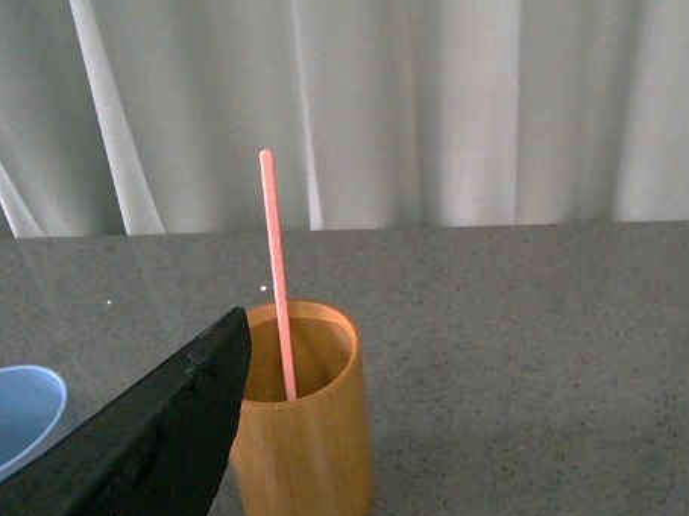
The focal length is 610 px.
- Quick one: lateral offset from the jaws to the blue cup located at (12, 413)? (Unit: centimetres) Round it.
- 26 centimetres left
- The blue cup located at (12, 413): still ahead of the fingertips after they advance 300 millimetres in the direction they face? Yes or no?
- no
